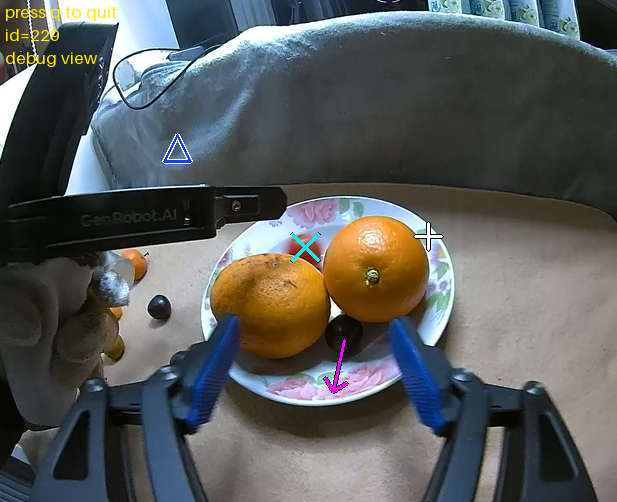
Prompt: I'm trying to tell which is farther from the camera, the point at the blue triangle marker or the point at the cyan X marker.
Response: The point at the blue triangle marker.

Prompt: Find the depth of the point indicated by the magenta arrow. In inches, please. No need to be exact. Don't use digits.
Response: Five inches.

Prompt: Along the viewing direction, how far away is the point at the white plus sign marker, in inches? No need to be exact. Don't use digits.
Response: Seven inches.

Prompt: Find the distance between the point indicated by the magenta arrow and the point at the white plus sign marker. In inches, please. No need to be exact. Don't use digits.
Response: Five inches.

